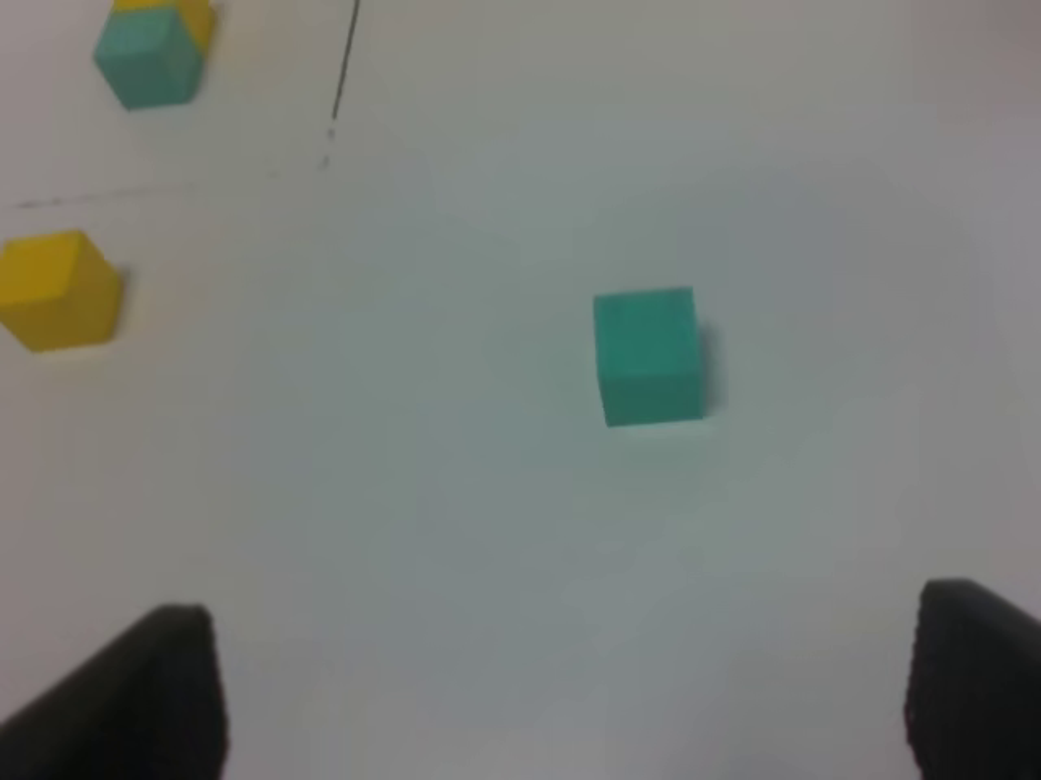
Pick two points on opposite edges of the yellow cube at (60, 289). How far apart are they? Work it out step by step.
Real span ~ 5.4 cm
Edge pixels: (60, 233), (60, 348)
Span in the image = 348 - 233 = 115 px
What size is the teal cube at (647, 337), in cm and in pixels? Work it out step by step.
Real span ~ 5.3 cm
Edge pixels: (643, 291), (655, 422)
Span in the image = sqrt((655 - 643)**2 + (422 - 291)**2) = 132 px
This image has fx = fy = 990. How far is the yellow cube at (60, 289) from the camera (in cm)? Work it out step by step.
Depth = focal length * real span / span in the image = 990 * 5.4 / 115 = 46.5 cm
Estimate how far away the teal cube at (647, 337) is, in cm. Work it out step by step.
Depth = focal length * real span / span in the image = 990 * 5.3 / 132 = 39.8 cm
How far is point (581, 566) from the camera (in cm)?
37.8
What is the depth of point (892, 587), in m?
0.36
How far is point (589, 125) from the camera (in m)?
0.51
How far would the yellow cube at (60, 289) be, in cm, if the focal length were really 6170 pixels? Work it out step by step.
Depth = focal length * real span / span in the image = 6170 * 5.4 / 115 = 289.7 cm
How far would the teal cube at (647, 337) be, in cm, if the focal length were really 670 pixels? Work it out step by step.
Depth = focal length * real span / span in the image = 670 * 5.3 / 132 = 26.9 cm
